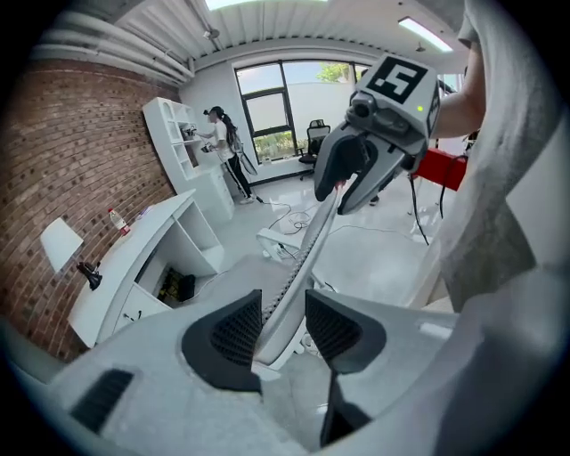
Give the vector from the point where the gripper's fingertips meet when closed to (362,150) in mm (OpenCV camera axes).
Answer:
(91, -146, 36)

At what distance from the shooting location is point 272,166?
2.738 metres

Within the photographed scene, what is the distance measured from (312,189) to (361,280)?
66.47 inches

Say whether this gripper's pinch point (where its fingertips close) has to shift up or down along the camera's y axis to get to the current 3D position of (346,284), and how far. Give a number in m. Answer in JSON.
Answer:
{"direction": "down", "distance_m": 0.398}

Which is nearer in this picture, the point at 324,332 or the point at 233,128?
the point at 324,332

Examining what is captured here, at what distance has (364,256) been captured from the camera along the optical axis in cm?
104.2

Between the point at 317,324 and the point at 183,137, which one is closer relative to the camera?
the point at 317,324

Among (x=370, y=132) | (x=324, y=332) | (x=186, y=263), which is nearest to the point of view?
(x=324, y=332)

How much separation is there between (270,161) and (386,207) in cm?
237.3

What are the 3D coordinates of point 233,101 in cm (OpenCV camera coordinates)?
(-100.0, -237.5, 199.5)

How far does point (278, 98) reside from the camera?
88.04 inches

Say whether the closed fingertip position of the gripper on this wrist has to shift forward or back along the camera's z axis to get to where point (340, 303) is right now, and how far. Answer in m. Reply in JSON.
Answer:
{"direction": "back", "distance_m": 0.037}

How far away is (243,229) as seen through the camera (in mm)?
1686

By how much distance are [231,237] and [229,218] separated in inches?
16.71

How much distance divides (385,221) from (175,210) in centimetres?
195.2

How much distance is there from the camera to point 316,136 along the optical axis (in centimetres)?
241.4

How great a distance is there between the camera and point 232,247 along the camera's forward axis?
146.3 centimetres

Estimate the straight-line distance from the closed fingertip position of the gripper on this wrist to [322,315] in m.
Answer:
0.038

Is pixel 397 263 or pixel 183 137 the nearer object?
pixel 397 263

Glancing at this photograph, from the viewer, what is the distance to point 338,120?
2607 millimetres

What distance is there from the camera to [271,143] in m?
2.791

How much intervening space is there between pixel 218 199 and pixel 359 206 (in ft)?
6.197

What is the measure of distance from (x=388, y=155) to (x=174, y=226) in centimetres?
116.0

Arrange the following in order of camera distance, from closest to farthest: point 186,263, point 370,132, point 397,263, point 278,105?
point 370,132 < point 397,263 < point 186,263 < point 278,105

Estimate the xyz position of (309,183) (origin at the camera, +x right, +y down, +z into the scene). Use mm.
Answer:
(453, -745, 2439)

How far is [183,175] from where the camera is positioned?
1429 millimetres

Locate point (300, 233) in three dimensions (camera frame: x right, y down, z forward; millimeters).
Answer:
(165, 108, 1431)
